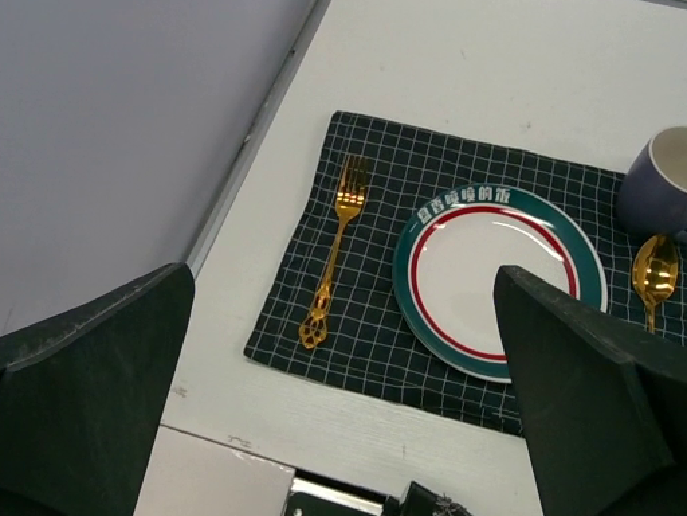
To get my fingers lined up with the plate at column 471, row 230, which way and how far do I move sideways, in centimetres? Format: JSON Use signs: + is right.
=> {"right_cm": 11.2}
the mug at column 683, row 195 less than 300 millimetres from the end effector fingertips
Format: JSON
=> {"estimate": false}
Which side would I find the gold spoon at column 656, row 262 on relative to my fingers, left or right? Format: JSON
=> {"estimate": "right"}
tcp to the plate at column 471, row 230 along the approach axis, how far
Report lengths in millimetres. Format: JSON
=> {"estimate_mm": 236}
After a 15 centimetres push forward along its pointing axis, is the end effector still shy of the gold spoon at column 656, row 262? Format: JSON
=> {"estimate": true}
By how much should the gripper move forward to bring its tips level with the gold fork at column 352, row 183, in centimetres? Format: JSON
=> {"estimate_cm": 28.6}
